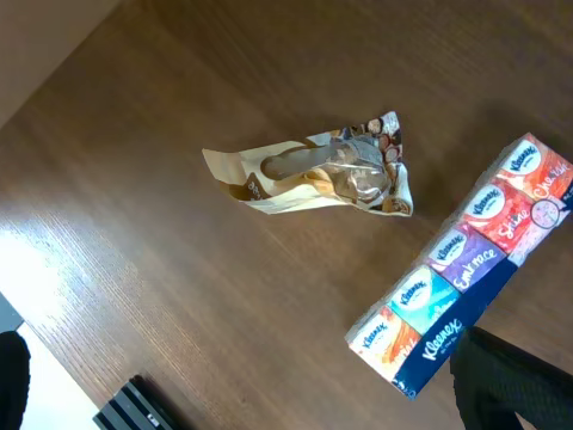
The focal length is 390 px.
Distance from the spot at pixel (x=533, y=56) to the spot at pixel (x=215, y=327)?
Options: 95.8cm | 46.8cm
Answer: 46.8cm
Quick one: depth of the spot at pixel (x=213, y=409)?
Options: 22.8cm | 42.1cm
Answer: 42.1cm
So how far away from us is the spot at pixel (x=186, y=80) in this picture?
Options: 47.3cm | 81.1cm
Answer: 47.3cm
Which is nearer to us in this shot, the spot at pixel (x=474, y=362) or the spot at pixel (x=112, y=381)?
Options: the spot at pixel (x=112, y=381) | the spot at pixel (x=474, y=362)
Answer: the spot at pixel (x=474, y=362)
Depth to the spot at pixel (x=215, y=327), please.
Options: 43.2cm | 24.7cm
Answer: 43.2cm
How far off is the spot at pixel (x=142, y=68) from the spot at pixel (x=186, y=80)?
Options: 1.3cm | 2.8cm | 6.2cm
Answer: 6.2cm
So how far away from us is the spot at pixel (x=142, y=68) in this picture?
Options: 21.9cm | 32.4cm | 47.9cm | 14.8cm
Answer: 47.9cm
